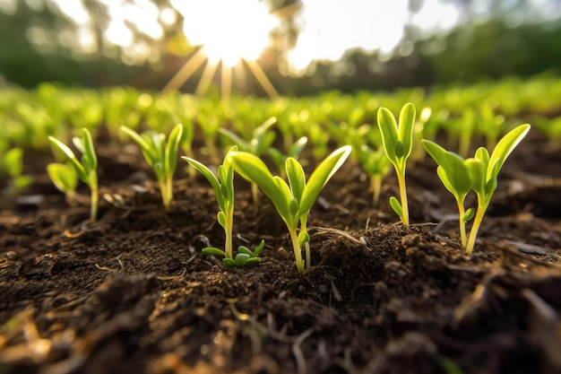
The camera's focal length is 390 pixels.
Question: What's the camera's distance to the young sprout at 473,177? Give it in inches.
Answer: 5.8 inches

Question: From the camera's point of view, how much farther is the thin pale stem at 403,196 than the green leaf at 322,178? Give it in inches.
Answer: 1.2 inches

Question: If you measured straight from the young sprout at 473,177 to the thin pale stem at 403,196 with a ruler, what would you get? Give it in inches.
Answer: 1.3 inches

